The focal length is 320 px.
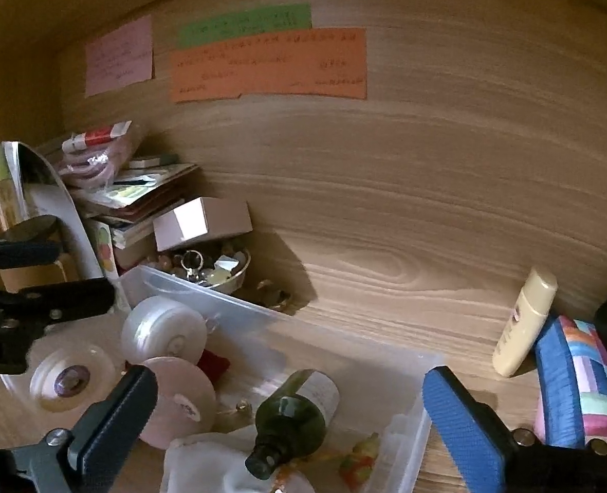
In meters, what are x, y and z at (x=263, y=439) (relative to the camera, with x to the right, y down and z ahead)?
(-0.019, 0.092, 0.132)

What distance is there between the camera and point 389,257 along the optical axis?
0.290 m

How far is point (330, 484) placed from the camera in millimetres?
157

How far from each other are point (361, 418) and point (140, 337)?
0.552 feet

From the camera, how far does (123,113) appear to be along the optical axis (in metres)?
0.337

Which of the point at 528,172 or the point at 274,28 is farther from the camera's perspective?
the point at 274,28

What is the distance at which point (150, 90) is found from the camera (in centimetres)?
31.1

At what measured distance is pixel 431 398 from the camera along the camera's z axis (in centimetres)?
9.5

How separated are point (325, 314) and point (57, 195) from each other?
0.312 m

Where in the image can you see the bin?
[402,454]

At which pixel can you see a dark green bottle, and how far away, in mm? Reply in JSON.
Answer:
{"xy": [299, 413], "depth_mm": 150}

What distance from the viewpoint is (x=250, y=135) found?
294mm

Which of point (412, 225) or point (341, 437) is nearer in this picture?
point (341, 437)

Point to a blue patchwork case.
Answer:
(582, 392)

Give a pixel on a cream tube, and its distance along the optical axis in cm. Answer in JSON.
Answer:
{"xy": [525, 330], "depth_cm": 20.9}

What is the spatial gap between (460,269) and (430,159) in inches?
4.04

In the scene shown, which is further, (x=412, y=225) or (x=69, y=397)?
(x=412, y=225)

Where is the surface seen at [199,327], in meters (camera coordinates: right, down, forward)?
(-0.080, 0.061, 0.229)

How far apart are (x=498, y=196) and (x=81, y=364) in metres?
0.337

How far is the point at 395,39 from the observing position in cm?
21.0

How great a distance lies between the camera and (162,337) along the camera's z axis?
199 mm
